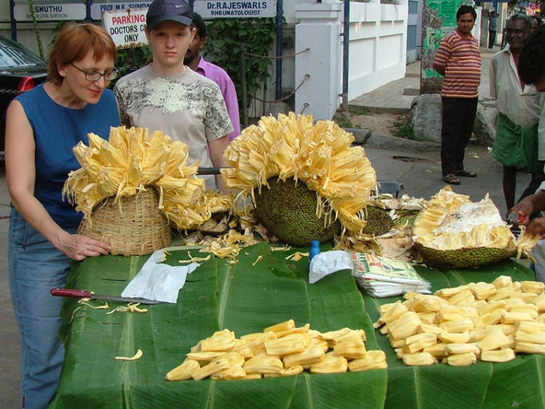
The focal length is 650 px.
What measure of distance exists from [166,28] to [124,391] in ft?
5.92

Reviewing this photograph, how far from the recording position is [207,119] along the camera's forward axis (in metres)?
3.15

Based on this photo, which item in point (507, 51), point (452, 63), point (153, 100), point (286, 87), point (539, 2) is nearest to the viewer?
point (153, 100)

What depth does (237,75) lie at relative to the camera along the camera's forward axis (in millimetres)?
9964

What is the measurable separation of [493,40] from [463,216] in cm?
3011

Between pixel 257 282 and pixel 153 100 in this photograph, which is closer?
pixel 257 282

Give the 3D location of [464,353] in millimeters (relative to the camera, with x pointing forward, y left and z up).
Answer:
(1831, -539, -417)

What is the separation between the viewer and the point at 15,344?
415 centimetres

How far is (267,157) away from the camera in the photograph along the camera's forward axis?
8.16ft

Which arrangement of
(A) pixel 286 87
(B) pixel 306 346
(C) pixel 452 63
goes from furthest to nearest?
(A) pixel 286 87 → (C) pixel 452 63 → (B) pixel 306 346

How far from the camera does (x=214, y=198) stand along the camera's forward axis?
2.82 metres

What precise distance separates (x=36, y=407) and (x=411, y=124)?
26.4ft

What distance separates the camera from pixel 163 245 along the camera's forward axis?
8.40ft

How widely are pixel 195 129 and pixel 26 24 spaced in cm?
941

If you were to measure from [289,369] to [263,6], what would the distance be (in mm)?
8794

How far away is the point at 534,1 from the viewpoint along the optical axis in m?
46.3

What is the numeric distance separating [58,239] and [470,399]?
1.50 metres

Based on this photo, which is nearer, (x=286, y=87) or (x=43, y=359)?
(x=43, y=359)

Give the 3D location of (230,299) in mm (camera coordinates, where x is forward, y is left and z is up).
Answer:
(2181, 141, -321)

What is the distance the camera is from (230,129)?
320 centimetres

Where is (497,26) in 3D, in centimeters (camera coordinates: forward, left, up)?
(3266, -1136, 899)

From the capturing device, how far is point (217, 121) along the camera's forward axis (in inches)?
124

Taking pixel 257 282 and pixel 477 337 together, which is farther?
pixel 257 282
